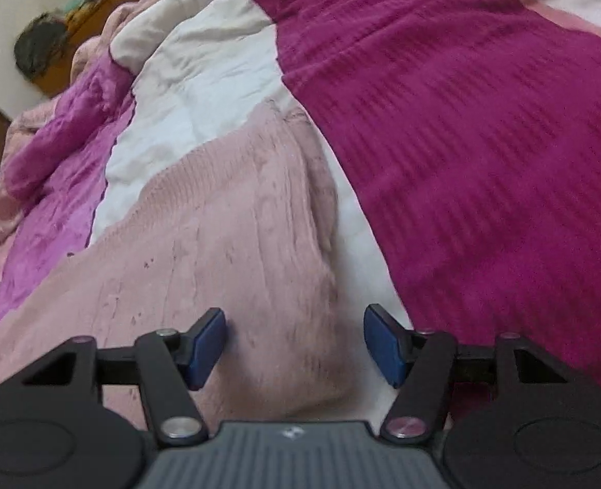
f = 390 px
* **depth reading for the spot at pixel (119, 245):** 0.25 m
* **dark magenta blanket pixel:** (521, 138)
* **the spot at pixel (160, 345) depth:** 0.09 m
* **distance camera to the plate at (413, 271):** no plate in view
